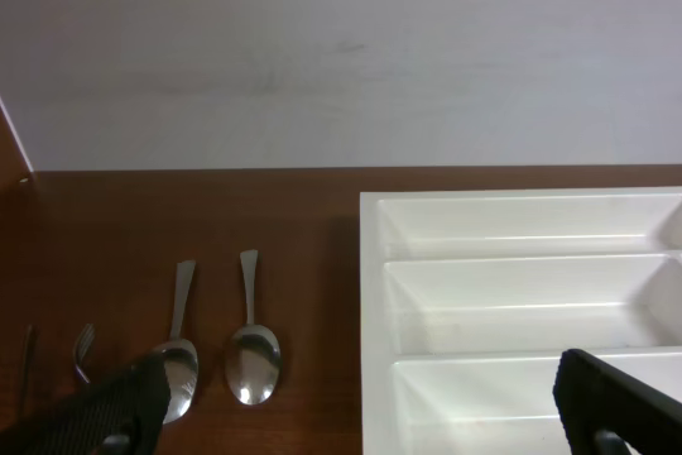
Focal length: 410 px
Where does the spoon at pixel (253, 351) sit, left or right, with respect to the gripper?
left

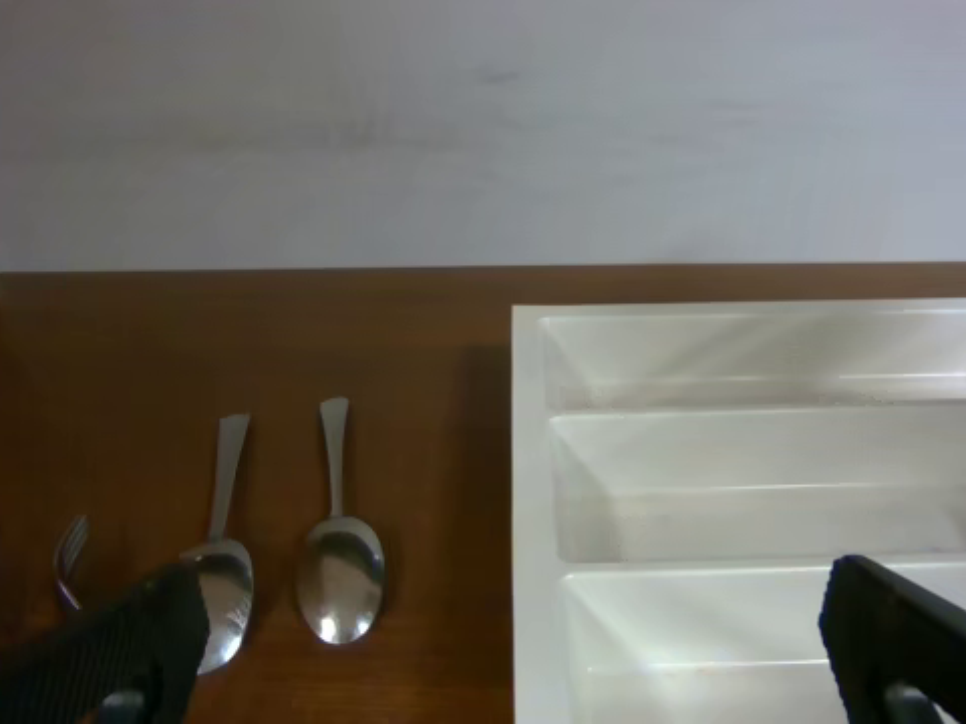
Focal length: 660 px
Where does the spoon at pixel (341, 566) sit, left or right, with respect to the gripper?
left

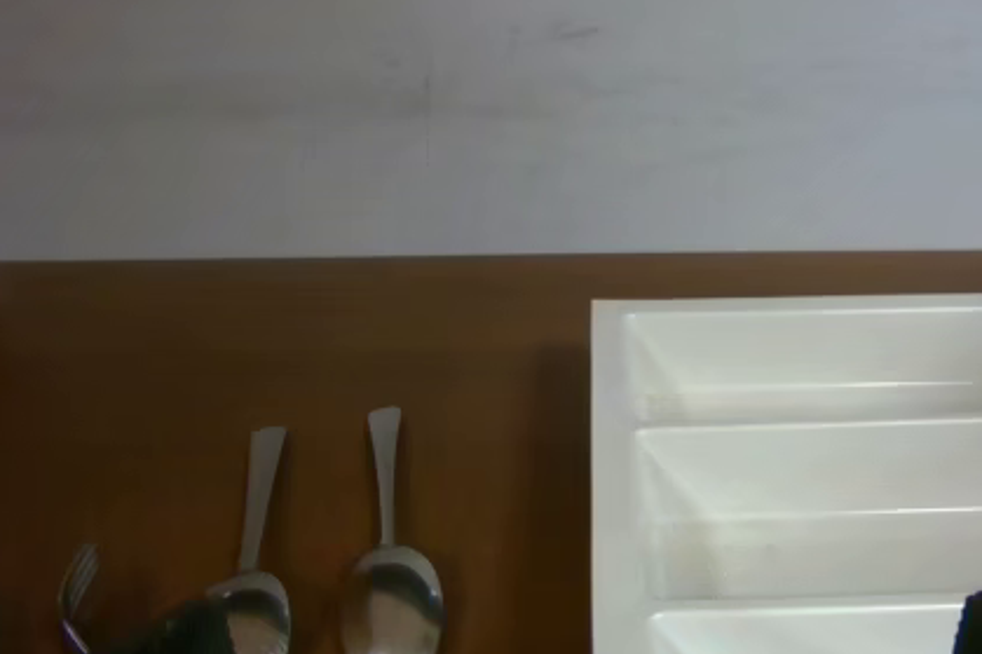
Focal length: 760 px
Where does the spoon at pixel (392, 603) sit, left or right, with respect to the gripper?
left

